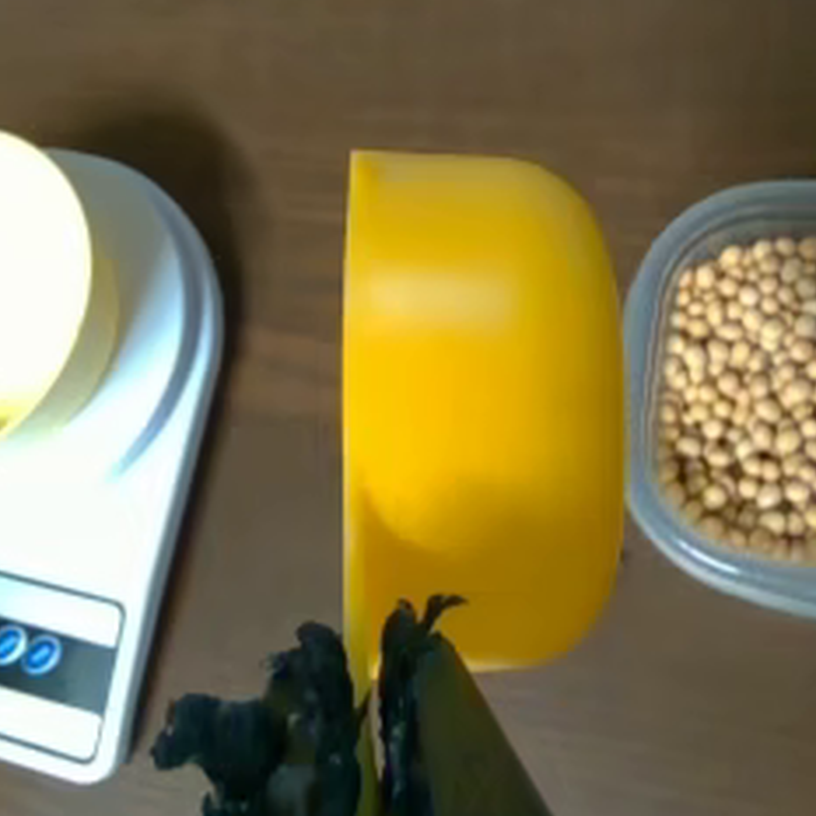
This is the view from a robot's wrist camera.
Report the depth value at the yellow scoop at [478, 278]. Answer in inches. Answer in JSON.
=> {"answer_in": 4.5}
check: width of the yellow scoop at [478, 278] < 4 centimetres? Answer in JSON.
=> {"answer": true}
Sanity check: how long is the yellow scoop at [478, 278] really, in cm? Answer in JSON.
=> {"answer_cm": 5.3}
